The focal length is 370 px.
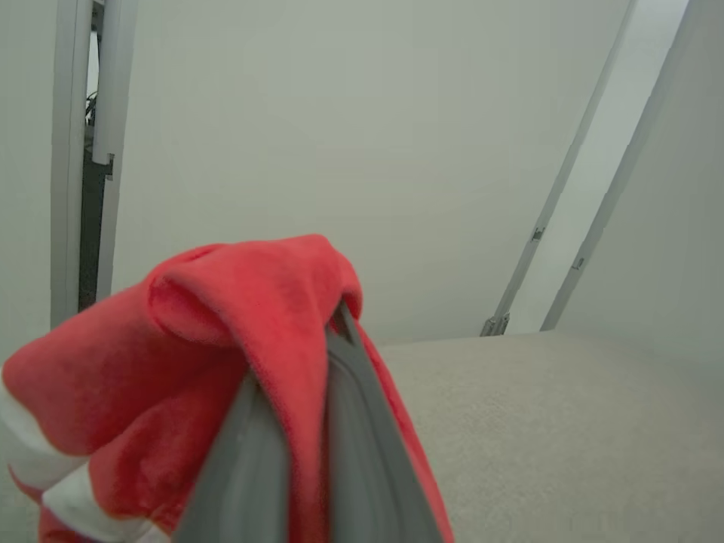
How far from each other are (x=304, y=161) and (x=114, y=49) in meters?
0.292

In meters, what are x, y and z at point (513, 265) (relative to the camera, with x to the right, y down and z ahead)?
(0.447, -0.017, 1.166)

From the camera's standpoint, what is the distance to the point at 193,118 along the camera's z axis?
0.460 metres

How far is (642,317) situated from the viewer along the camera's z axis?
781 mm

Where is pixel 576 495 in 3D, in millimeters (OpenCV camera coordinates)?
(173, 181, 316)

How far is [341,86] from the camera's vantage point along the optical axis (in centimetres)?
57.2

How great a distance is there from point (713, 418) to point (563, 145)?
0.729m

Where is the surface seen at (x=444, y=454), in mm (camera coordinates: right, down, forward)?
(67, 150, 314)

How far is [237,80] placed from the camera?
47.5 cm

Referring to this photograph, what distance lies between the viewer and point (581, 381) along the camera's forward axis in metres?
0.512

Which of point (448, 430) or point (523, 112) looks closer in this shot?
point (448, 430)

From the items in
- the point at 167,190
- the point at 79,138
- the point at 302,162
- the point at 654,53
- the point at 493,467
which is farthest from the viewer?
the point at 654,53

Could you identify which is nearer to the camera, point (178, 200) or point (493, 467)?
point (493, 467)

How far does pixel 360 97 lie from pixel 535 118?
0.516 m

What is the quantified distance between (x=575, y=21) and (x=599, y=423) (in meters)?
0.839

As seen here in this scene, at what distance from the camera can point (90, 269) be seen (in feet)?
1.513

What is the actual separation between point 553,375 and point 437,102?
0.499m

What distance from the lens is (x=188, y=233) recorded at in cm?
52.3

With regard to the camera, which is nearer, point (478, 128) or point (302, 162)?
point (302, 162)

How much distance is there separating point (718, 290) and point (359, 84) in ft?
2.320

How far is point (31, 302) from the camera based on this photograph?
429 mm

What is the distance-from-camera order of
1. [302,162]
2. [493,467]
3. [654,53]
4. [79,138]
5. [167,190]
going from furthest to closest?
[654,53]
[302,162]
[167,190]
[79,138]
[493,467]

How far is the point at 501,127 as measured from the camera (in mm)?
845
